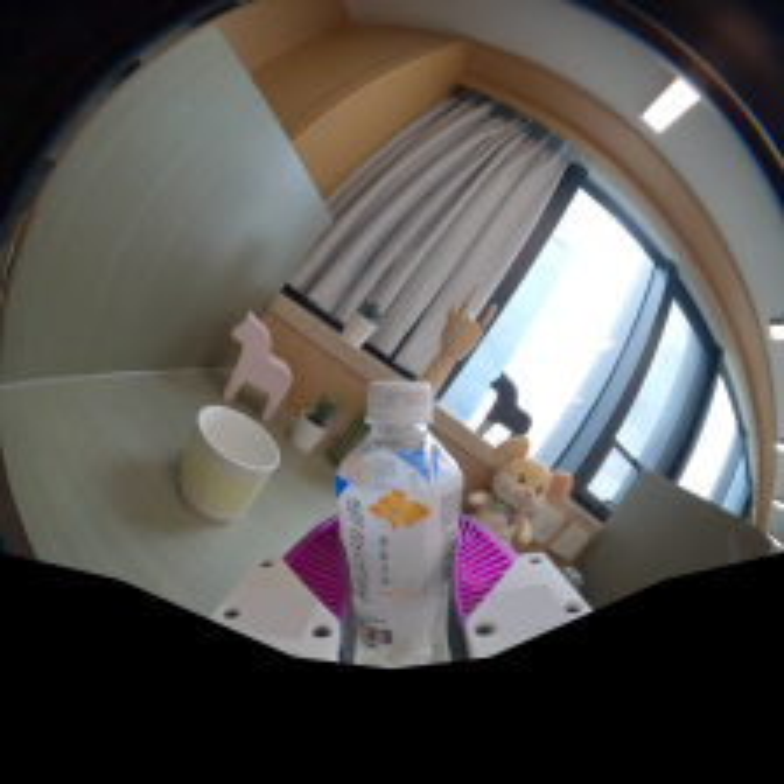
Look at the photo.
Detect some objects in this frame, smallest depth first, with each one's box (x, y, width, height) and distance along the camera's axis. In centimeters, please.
- pale yellow cup: [182, 406, 98, 116], 22.6 cm
- pink horse figurine: [224, 312, 66, 108], 49.0 cm
- small potted plant: [290, 396, 50, 56], 52.5 cm
- plush toy: [469, 438, 105, 115], 53.0 cm
- small potted plant: [343, 301, 39, 45], 61.4 cm
- black horse figurine: [476, 374, 56, 60], 67.2 cm
- wooden hand model: [420, 287, 77, 109], 68.8 cm
- gray curtain: [290, 91, 280, 283], 86.7 cm

